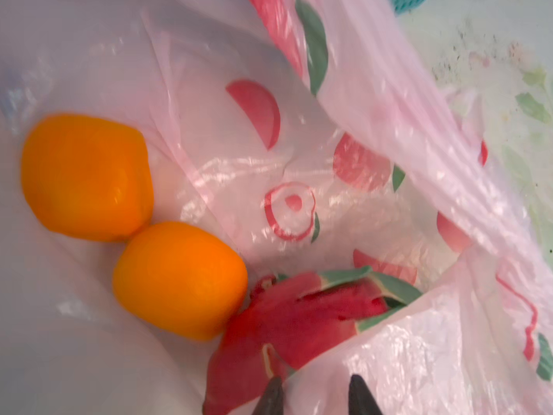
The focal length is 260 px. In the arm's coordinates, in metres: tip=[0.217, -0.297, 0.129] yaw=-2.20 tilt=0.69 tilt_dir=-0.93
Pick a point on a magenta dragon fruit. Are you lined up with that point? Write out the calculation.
Magenta dragon fruit: at (297, 325)
Where the gripper would land if it went straight down: (311, 389)
Error right in the picture ≈ 0.002 m
Error up in the picture ≈ 0.016 m
Picture right, in the arm's axes = (cos(yaw), sin(yaw)) = (cos(-2.20), sin(-2.20)) = (-0.589, -0.808)
Picture up, in the arm's axes = (-sin(yaw), cos(yaw)) = (0.808, -0.589)
Move = error right × picture right + error up × picture up = 0.002 × (-0.589, -0.808) + 0.016 × (0.808, -0.589) = (0.012, -0.011) m
Goal = tip + move = (0.217, -0.297) + (0.012, -0.011) = (0.229, -0.308) m
Distance to move = √(0.012² + (-0.011)²) = 0.016 m
Lined up (within 0.02 m)? 0.016 < 0.02, so yes
